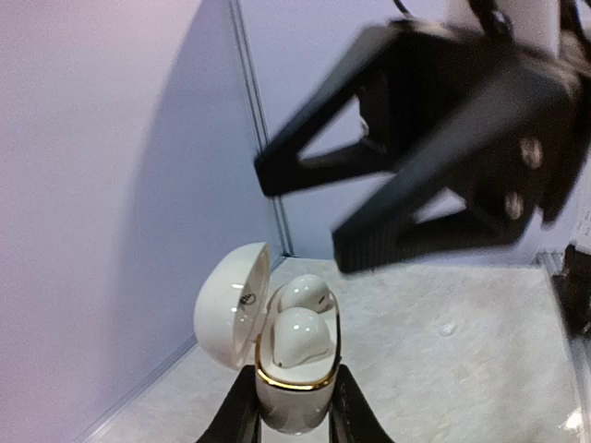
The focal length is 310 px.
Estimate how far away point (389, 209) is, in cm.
7.0
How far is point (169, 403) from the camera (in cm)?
45.8
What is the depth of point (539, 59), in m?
0.072
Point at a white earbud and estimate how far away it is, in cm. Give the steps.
Location: (302, 336)
Opposite edges: (274, 337), (330, 337)
Apparent span = 330 - 274 = 56 px
Real span ≈ 1.4 cm
Depth = focal length × real span / apparent span = 310 × 1.4 / 56 = 7.8 cm
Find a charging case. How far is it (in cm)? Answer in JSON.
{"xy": [236, 311], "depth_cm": 7.2}
